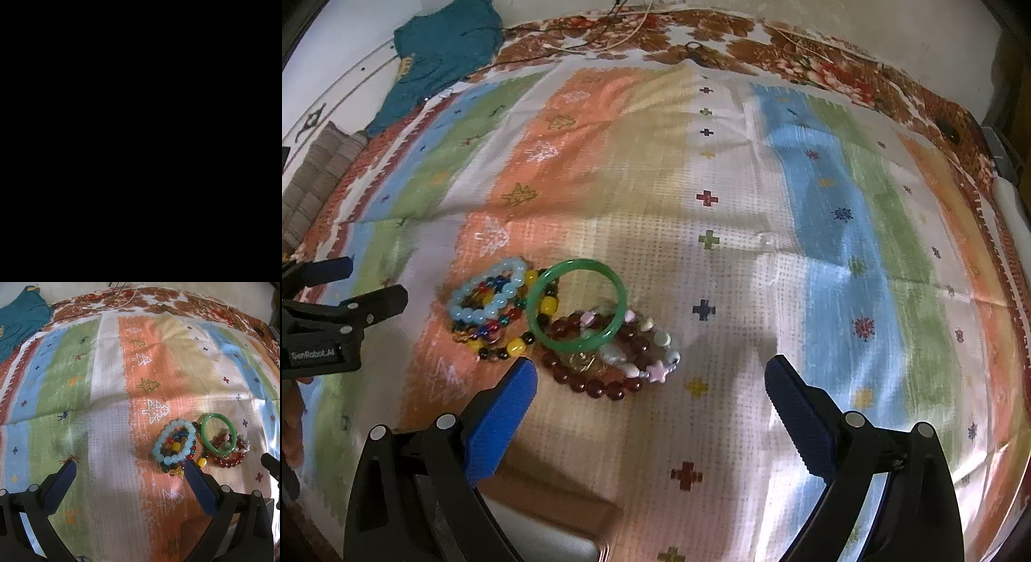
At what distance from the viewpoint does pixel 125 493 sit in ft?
0.498

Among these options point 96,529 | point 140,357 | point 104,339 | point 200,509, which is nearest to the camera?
point 96,529

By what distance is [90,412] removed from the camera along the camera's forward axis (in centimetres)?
18.8

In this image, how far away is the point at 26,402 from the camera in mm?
204

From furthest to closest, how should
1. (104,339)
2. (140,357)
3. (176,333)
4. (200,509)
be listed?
(176,333) > (104,339) > (140,357) > (200,509)

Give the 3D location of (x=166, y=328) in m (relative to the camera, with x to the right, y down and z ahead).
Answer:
(0.084, -0.279, 0.322)

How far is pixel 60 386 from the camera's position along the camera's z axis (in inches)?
8.66

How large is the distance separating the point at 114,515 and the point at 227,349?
1.684 feet

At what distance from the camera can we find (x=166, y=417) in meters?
0.203

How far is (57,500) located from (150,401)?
0.579ft

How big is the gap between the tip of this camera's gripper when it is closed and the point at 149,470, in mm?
55

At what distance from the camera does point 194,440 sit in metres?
0.191

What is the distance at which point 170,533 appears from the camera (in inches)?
5.13

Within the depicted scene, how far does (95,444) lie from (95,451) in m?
0.011

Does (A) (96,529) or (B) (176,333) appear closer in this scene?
(A) (96,529)

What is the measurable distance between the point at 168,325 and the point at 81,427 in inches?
15.25

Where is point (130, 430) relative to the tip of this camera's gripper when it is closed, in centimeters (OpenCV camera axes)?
(-0.4, -2.4, 6.1)

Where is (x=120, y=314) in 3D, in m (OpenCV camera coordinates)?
(-0.061, -0.397, 0.365)

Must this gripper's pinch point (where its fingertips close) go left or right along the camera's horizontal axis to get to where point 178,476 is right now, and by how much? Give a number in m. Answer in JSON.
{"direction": "right", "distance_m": 0.065}

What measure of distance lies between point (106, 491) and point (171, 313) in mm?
626

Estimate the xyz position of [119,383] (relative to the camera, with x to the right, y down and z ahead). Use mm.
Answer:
(-35, -69, 228)

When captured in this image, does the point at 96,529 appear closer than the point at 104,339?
Yes

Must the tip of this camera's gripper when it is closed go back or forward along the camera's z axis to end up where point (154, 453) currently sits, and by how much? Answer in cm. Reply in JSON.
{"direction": "forward", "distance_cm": 4.8}

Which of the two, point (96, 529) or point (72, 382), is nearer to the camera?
point (96, 529)

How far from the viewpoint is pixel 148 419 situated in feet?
0.653

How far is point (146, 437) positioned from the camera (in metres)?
0.190

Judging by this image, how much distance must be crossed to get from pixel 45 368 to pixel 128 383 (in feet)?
0.722
